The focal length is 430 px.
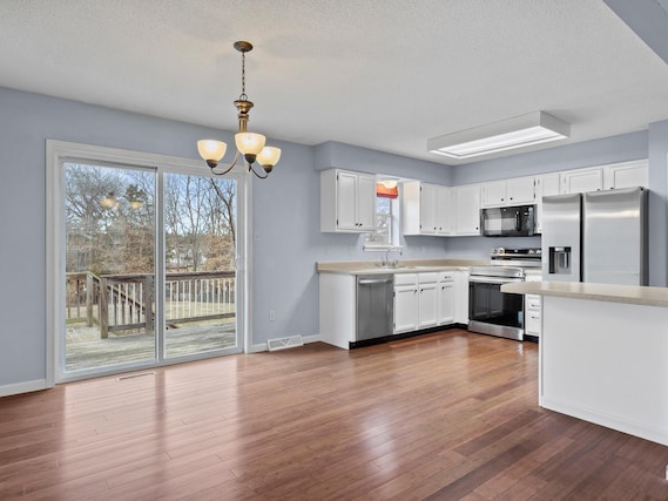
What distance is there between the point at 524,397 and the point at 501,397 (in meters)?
0.17

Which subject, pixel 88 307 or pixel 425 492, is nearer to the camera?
pixel 425 492

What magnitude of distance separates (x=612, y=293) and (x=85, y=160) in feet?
14.1

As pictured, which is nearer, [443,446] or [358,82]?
[443,446]

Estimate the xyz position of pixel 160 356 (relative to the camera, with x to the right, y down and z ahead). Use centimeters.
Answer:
(-175, 106, 423)

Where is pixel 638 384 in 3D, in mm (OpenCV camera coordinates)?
(1908, 841, 2737)

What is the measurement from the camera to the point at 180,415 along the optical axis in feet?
9.80

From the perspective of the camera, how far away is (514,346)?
16.8 ft

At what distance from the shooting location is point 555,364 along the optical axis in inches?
123

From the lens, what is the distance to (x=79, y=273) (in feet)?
12.4

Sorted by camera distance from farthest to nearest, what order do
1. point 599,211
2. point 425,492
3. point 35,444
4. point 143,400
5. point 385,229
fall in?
point 385,229
point 599,211
point 143,400
point 35,444
point 425,492

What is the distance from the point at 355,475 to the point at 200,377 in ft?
6.96

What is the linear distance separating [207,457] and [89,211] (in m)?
2.59

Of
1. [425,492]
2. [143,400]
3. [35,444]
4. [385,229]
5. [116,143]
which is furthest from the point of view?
[385,229]

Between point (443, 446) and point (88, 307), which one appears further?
point (88, 307)

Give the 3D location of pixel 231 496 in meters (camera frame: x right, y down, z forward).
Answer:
(-0.49, 1.18, 2.03)

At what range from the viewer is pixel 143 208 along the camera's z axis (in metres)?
4.14

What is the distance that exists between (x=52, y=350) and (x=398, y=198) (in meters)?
4.79

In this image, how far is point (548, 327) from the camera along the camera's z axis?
3147mm

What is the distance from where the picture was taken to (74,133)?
3.65 metres

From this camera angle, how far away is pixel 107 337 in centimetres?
400

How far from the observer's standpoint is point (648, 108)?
400 centimetres

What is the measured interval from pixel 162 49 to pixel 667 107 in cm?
433
